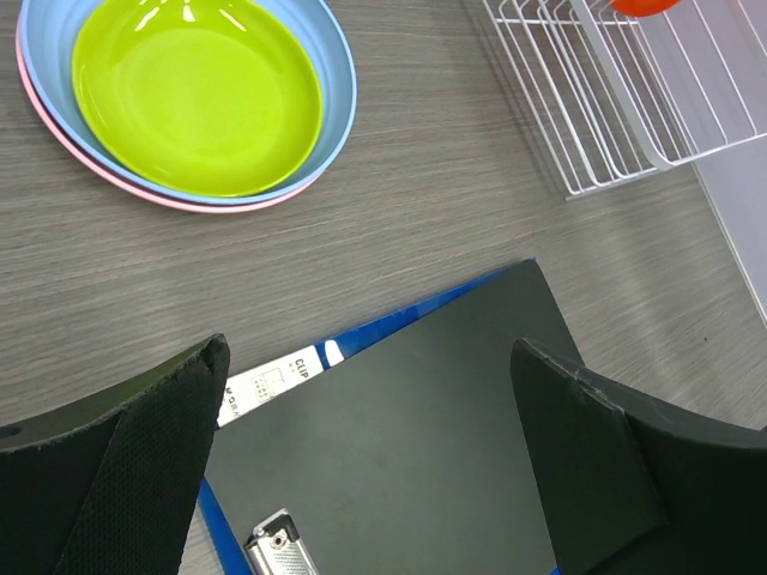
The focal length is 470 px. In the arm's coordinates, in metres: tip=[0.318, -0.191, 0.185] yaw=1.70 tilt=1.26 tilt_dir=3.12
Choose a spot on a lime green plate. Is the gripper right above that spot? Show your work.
Lime green plate: pixel (198, 90)
Spot straight below the gripper: (265, 401)
Gap right in the picture: about -0.064 m
Gap up in the picture: about 0.199 m
Picture right, in the arm's axes = (cos(yaw), sin(yaw)) = (cos(1.70), sin(1.70)) = (-0.129, 0.992)
Picture up, in the arm's axes = (-sin(yaw), cos(yaw)) = (-0.992, -0.129)
Move = gap right * picture right + gap up * picture up = -0.064 * (-0.129, 0.992) + 0.199 * (-0.992, -0.129) = (-0.189, -0.089) m
New position = tip + move = (0.318, -0.191) + (-0.189, -0.089) = (0.129, -0.280) m
Length of the move = sqrt((-0.189)^2 + (-0.089)^2) = 0.209 m
Lined up (within 0.02 m)? 0.209 >= 0.02, so no
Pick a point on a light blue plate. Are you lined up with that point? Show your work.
Light blue plate: pixel (49, 24)
Spot straight below the gripper: (265, 401)
Gap right in the picture: about -0.147 m
Gap up in the picture: about 0.207 m
Picture right, in the arm's axes = (cos(yaw), sin(yaw)) = (cos(1.70), sin(1.70)) = (-0.129, 0.992)
Picture up, in the arm's axes = (-sin(yaw), cos(yaw)) = (-0.992, -0.129)
Move = gap right * picture right + gap up * picture up = -0.147 * (-0.129, 0.992) + 0.207 * (-0.992, -0.129) = (-0.186, -0.173) m
New position = tip + move = (0.318, -0.191) + (-0.186, -0.173) = (0.132, -0.364) m
Length of the move = sqrt((-0.186)^2 + (-0.173)^2) = 0.254 m
Lined up (within 0.02 m)? 0.254 >= 0.02, so no
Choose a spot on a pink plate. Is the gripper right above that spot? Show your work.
Pink plate: pixel (204, 209)
Spot straight below the gripper: (265, 401)
Gap right in the picture: about -0.050 m
Gap up in the picture: about 0.109 m
Picture right, in the arm's axes = (cos(yaw), sin(yaw)) = (cos(1.70), sin(1.70)) = (-0.129, 0.992)
Picture up, in the arm's axes = (-sin(yaw), cos(yaw)) = (-0.992, -0.129)
Move = gap right * picture right + gap up * picture up = -0.050 * (-0.129, 0.992) + 0.109 * (-0.992, -0.129) = (-0.102, -0.064) m
New position = tip + move = (0.318, -0.191) + (-0.102, -0.064) = (0.216, -0.255) m
Length of the move = sqrt((-0.102)^2 + (-0.064)^2) = 0.120 m
Lined up (within 0.02 m)? 0.120 >= 0.02, so no
